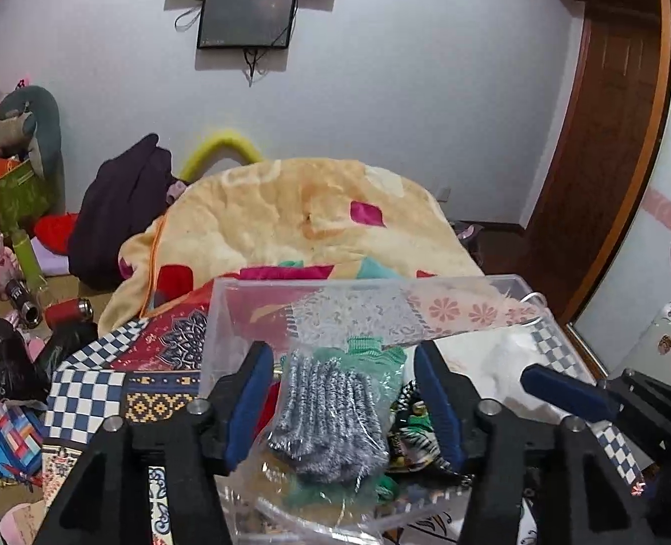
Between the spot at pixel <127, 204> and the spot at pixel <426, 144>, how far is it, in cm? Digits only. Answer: 151.1
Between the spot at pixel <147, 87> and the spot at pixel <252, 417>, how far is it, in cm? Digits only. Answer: 152.8
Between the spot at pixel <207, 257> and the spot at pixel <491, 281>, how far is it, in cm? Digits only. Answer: 48.9
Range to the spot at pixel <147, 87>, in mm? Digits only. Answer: 1013
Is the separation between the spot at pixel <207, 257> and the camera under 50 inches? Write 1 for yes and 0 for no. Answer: 1
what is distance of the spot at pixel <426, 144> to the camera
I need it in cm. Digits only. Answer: 157.1
